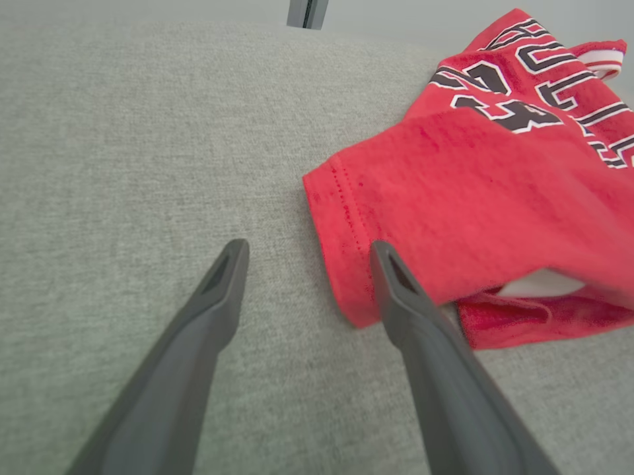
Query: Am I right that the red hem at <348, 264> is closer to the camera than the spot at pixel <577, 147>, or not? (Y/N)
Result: Y
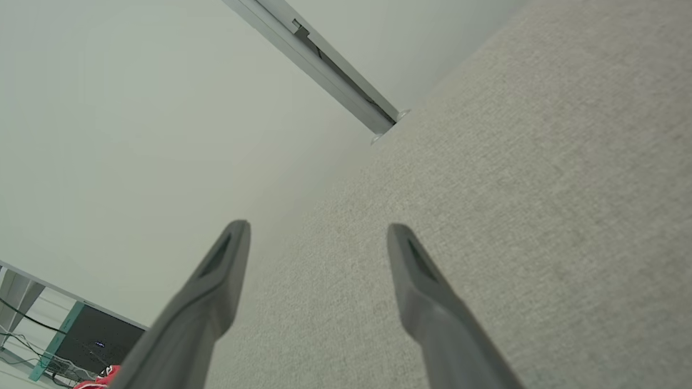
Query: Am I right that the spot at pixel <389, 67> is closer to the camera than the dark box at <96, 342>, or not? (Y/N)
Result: Y
